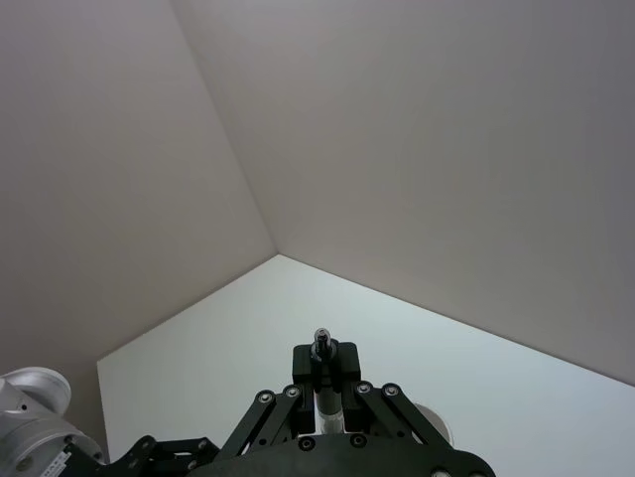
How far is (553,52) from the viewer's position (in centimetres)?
31.2

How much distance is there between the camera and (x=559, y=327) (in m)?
0.445

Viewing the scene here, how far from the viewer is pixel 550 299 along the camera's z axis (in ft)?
1.427

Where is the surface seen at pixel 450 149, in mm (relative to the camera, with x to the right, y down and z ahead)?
(154, -101, 441)

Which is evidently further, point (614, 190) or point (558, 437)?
point (558, 437)

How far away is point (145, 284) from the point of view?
887mm

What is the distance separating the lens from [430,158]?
0.471 m

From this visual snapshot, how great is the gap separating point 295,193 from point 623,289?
1.852 feet

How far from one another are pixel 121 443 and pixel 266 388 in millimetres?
243

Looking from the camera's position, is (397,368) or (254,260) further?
(254,260)

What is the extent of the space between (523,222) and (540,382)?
7.45 inches

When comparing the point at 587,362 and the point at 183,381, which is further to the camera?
the point at 183,381

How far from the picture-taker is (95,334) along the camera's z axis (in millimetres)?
850

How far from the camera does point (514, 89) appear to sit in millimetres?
352

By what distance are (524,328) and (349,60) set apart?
1.326 ft

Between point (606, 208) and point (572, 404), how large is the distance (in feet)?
0.706

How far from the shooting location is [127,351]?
0.853 meters

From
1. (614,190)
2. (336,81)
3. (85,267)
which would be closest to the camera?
(614,190)

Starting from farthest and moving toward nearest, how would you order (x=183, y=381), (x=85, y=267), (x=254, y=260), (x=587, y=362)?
1. (x=254, y=260)
2. (x=85, y=267)
3. (x=183, y=381)
4. (x=587, y=362)

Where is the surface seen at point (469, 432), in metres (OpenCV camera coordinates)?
(0.170, 0.212, 0.425)

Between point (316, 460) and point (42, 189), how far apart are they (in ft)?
2.839

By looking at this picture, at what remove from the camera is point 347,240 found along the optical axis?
2.387 ft

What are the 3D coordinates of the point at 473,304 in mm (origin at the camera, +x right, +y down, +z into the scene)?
(221, 91, 541)
